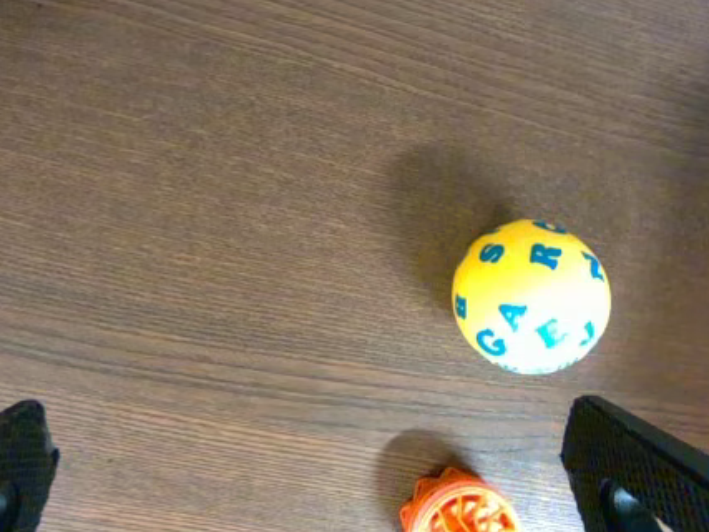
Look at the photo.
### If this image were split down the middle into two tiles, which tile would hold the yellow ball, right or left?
right

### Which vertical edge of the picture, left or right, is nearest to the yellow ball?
right

